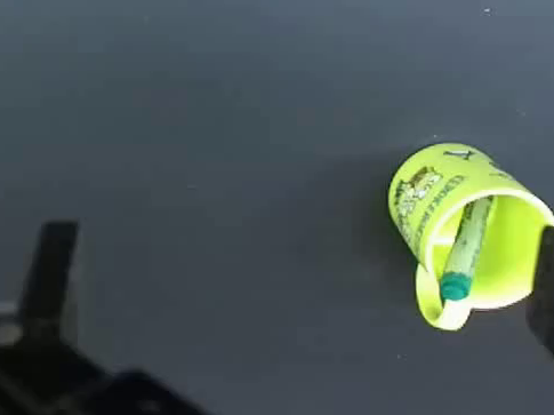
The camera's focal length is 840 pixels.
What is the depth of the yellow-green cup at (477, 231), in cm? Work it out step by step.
True size ≈ 11.9 cm
Edges: (450, 143), (500, 306)
Size in pixels = √((500 - 450)² + (306 - 143)²) = 170 px
Distance = focal length × true size / size in pixels = 840 × 11.9 / 170 = 58.8 cm
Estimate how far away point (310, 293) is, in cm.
66.3
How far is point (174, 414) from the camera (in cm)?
9.2
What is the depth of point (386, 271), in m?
0.658
